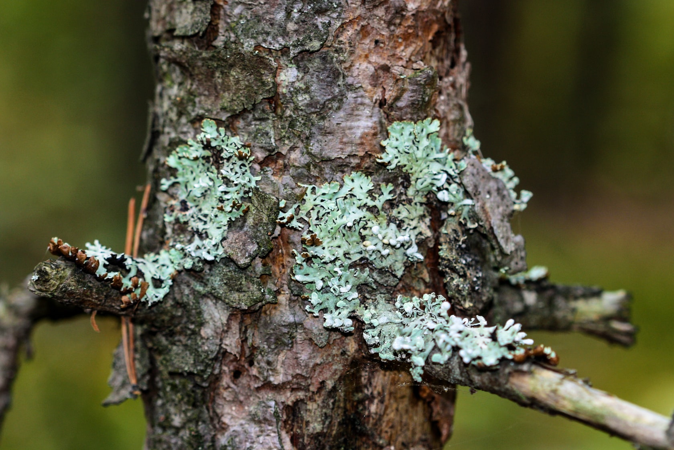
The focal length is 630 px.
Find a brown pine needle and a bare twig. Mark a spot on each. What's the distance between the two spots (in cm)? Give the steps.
Brown pine needle: at (124, 318), depth ≈ 14.5 cm
Bare twig: at (567, 309), depth ≈ 16.9 cm
Offset across the image ≈ 11.0 cm
Depth offset = 16.9 − 14.5 = 2.4 cm
Total distance = √(offset across the image² + depth offset²) = √(11.0² + 2.4²) = 11.3 cm
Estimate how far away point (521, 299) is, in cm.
16.2
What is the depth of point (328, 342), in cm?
12.5
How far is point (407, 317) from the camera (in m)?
0.12
